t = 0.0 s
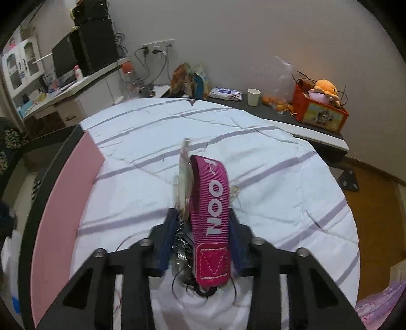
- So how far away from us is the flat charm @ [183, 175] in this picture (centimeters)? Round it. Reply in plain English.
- Along the camera's viewing axis, the flat charm @ [183, 175] is 11cm out.
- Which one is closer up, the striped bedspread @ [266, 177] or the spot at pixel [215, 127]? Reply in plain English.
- Comparing the striped bedspread @ [266, 177] with the spot at pixel [215, 127], the nearer to the camera is the striped bedspread @ [266, 177].
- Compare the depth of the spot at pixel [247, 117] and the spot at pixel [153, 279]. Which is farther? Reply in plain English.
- Of the spot at pixel [247, 117] and the spot at pixel [153, 279], the camera is farther from the spot at pixel [247, 117].
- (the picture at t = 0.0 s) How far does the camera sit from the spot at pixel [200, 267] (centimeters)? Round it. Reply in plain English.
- The estimated depth of the spot at pixel [200, 267] from the camera is 8cm.
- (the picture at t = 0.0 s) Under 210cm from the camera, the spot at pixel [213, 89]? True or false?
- true
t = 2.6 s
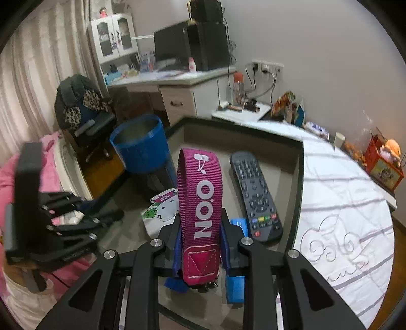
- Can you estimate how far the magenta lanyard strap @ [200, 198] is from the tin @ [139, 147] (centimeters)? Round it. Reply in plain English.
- Going straight from the tin @ [139, 147] to the magenta lanyard strap @ [200, 198] covers 9cm.
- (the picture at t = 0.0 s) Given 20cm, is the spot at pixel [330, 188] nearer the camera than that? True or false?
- true
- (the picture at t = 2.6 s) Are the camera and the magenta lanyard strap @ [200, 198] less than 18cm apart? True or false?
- true
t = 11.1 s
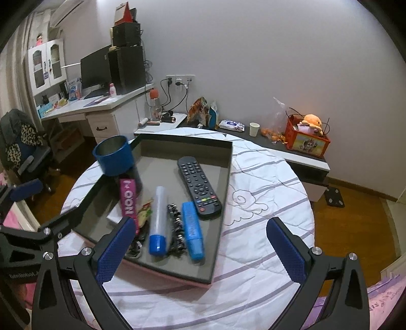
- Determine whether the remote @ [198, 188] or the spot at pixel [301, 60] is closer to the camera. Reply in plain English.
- Checking the remote @ [198, 188] against the spot at pixel [301, 60], the one with less depth is the remote @ [198, 188].
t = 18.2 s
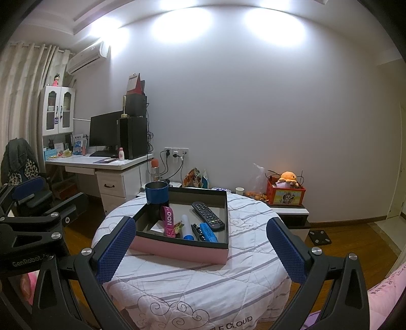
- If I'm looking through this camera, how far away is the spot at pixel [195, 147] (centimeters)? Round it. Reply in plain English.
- The estimated depth of the spot at pixel [195, 147] from the camera is 141cm.
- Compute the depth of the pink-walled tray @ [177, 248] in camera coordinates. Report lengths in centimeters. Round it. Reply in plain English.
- Along the camera's viewing axis, the pink-walled tray @ [177, 248] is 28cm out.
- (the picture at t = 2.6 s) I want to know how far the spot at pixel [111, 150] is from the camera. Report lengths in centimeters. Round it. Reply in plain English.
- The spot at pixel [111, 150] has a depth from the camera of 159cm.
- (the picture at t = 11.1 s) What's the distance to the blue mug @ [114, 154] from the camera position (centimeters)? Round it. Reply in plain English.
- The camera sees the blue mug @ [114, 154] at a depth of 20cm.
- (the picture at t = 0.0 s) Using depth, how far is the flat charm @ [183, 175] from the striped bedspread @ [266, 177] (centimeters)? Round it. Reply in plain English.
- The segment joining the flat charm @ [183, 175] and the striped bedspread @ [266, 177] has a length of 8cm.
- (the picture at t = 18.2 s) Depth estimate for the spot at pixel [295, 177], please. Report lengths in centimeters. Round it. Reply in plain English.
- The spot at pixel [295, 177] appears at a camera distance of 120cm.
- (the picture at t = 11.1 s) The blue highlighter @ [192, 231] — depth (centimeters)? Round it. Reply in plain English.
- The distance from the camera to the blue highlighter @ [192, 231] is 21cm.
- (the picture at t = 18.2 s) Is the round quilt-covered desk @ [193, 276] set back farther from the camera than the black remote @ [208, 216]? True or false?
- false
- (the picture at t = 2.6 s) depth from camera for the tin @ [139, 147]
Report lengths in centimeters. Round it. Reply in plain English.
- From the look of it, the tin @ [139, 147] is 15cm from the camera.
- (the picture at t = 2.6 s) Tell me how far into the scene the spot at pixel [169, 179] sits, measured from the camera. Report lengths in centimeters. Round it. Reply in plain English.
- The spot at pixel [169, 179] is at a depth of 19cm.
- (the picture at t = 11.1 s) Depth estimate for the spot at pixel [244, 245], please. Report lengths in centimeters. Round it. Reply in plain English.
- From where the picture was taken, the spot at pixel [244, 245] is about 21cm away.
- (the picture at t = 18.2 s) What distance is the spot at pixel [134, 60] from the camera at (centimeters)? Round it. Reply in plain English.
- The estimated depth of the spot at pixel [134, 60] from the camera is 127cm.
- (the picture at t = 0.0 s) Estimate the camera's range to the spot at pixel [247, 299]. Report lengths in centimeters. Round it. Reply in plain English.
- From the lens, the spot at pixel [247, 299] is about 8cm away.
